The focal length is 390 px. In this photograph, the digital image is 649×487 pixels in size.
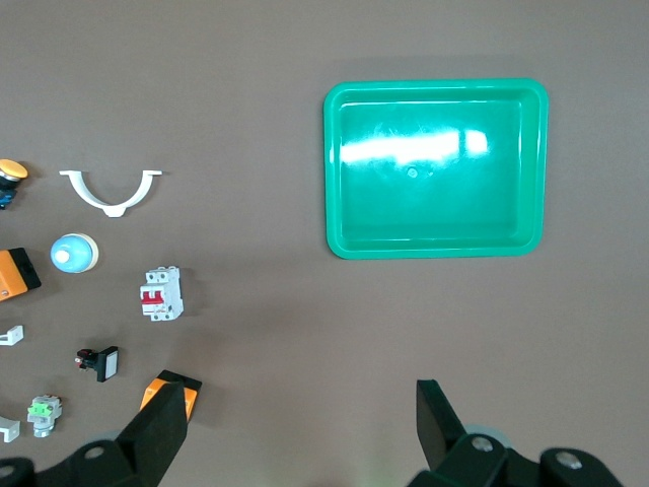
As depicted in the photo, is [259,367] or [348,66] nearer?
[348,66]

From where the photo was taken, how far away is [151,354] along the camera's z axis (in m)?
0.661

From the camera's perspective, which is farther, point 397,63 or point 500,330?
point 500,330

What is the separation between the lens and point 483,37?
588mm

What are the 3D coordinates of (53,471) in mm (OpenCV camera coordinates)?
(-73, 61, 104)

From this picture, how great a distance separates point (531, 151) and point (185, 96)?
1.766ft

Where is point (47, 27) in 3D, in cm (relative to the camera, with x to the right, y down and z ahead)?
(-42.5, -33.0, 59.2)

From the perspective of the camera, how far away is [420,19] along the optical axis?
23.05 inches

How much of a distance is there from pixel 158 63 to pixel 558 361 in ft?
2.644

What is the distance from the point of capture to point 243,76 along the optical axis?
59.9 cm

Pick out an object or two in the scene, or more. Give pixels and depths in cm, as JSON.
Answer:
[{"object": "green tray", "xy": [436, 249], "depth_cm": 61.0}]

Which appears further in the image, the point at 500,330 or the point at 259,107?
the point at 500,330

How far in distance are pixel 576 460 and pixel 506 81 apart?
1.960 ft

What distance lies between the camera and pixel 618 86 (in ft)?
1.954

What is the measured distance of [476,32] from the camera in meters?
0.587

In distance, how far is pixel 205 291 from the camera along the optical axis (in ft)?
2.118

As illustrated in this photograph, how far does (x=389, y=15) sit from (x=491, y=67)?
173 millimetres

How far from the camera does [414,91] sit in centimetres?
58.1
